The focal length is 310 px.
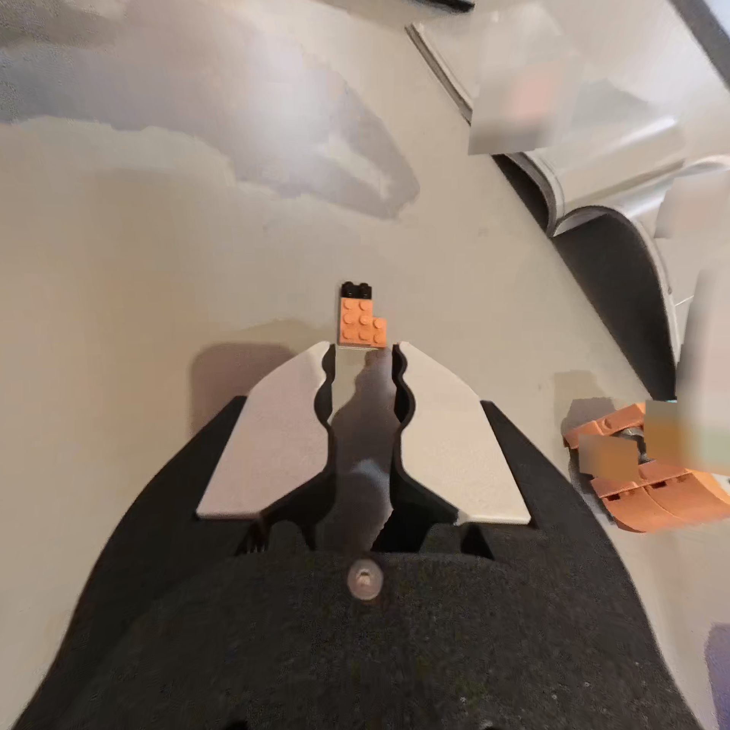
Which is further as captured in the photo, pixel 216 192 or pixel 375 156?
pixel 375 156

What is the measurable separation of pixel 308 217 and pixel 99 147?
11.5 centimetres

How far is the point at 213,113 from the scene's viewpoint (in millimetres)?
181

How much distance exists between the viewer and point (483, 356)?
0.557 ft

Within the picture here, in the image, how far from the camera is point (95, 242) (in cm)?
15.2

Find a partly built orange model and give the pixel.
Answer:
[647, 473]

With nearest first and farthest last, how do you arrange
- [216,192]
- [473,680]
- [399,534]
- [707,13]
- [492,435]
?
[473,680] < [492,435] < [399,534] < [216,192] < [707,13]

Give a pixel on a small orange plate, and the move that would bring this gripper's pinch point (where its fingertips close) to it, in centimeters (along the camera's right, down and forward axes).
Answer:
(362, 322), offset (-0.1, -1.3, 1.1)

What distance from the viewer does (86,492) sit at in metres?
0.126

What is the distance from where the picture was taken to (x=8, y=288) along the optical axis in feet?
0.459

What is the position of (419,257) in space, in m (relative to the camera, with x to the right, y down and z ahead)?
(0.032, -0.063, 0.179)

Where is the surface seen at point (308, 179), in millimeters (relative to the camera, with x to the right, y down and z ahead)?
(-33, -109, 180)

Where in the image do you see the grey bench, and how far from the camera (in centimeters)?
[157,276], 15.2 centimeters

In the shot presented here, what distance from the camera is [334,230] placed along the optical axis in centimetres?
17.5

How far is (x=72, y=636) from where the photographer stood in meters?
0.046

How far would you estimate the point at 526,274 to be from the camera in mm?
188

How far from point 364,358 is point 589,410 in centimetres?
13.0

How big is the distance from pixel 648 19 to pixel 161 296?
18.56 inches

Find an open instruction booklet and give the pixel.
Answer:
(616,189)

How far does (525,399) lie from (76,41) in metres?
0.329

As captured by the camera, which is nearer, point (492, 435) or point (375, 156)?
point (492, 435)
